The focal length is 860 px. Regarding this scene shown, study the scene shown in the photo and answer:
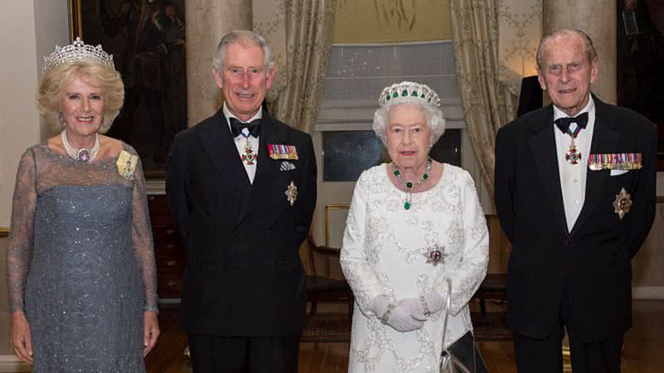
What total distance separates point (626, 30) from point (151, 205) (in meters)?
4.92

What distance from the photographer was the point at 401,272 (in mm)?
3301

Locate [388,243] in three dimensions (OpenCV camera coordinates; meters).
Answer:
(0.22, 0.22, 3.31)

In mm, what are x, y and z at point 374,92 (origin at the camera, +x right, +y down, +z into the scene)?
(433, -954, 8734)

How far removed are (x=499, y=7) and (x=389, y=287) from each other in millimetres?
5712

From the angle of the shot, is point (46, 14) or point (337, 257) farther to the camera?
point (337, 257)

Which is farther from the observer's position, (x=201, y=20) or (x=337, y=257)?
(x=337, y=257)

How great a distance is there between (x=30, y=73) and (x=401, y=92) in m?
3.50

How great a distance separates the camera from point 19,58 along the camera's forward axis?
19.4 feet

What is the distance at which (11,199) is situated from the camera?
5.92 meters

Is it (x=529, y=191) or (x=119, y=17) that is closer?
(x=529, y=191)

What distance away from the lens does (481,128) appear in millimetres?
8430

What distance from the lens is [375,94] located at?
874 centimetres

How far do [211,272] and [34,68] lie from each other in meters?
3.18

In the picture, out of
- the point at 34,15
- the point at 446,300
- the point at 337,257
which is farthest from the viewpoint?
the point at 337,257

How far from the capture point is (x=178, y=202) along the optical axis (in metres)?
3.49

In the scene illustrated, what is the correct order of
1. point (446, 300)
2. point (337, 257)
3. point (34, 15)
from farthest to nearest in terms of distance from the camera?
point (337, 257) → point (34, 15) → point (446, 300)

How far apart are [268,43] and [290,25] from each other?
0.31 metres

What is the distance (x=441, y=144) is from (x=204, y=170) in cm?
574

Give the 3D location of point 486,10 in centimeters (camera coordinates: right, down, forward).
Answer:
(150, -171, 837)

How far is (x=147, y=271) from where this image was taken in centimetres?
338

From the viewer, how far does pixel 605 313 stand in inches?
140

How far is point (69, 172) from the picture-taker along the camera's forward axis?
128 inches
